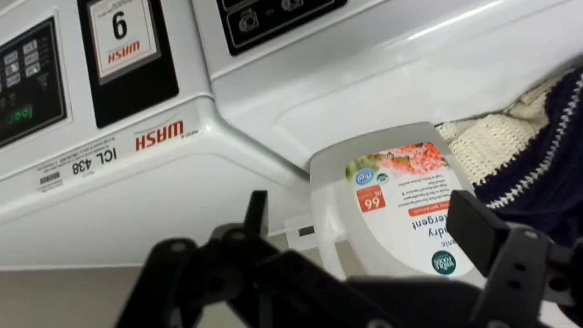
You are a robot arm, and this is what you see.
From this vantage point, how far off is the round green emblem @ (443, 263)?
328 millimeters from the camera.
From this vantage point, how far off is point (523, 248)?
107 millimeters from the camera.
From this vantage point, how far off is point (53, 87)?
382 millimeters from the camera.
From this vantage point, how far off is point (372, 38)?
255 millimeters from the camera.
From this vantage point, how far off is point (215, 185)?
462 millimeters from the camera.
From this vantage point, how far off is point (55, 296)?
830 millimeters from the camera.
